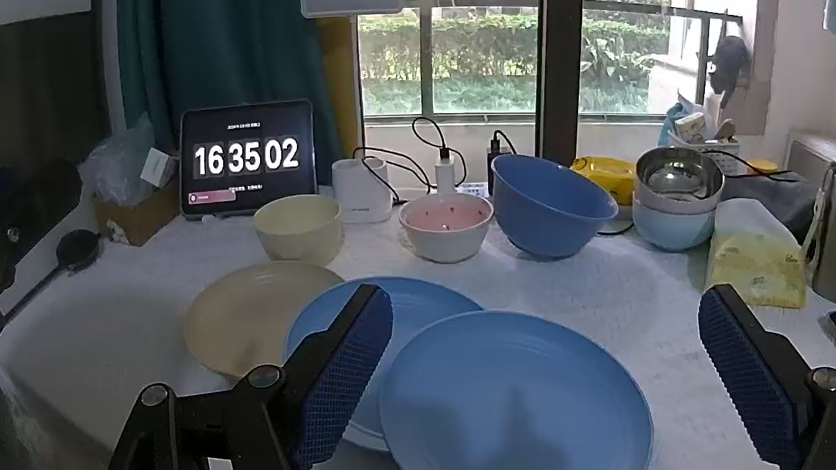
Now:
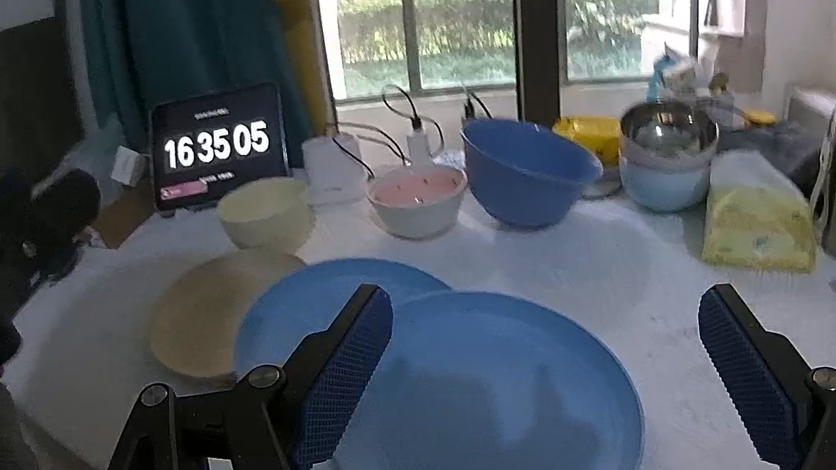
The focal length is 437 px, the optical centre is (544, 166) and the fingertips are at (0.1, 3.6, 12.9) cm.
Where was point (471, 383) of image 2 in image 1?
[499, 392]
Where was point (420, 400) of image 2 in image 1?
[455, 404]
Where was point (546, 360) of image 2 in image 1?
[565, 373]
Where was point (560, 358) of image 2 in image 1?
[578, 371]
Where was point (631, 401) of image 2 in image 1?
[641, 408]
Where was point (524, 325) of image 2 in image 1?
[546, 342]
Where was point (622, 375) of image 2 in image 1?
[633, 386]
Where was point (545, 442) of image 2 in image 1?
[562, 442]
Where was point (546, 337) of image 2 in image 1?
[565, 352]
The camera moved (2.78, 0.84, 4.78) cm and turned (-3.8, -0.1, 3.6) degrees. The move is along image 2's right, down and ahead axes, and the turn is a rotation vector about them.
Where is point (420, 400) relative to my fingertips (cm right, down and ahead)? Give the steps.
Same point in image 1: (455, 404)
Lens distortion: too large to triangulate
Depth ≈ 23.6 cm
Right of the camera ≈ -7.7 cm
Down from the camera ≈ 14.5 cm
From the fingertips = (right, down, depth) − fingertips = (-7.7, 14.5, 23.6) − (0.1, 3.6, 12.9) = (-7.8, 10.9, 10.7) cm
Would closing now pinch that exact spot? no
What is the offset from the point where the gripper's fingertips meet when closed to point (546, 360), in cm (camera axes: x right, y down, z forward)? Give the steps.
Same point in image 1: (565, 373)
Lens distortion: too large to triangulate
Depth ≈ 28.2 cm
Right of the camera ≈ 0.1 cm
Down from the camera ≈ 13.5 cm
From the fingertips = (right, down, depth) − fingertips = (0.1, 13.5, 28.2) − (0.1, 3.6, 12.9) = (0.0, 9.9, 15.3) cm
Would closing now pinch that exact spot? no
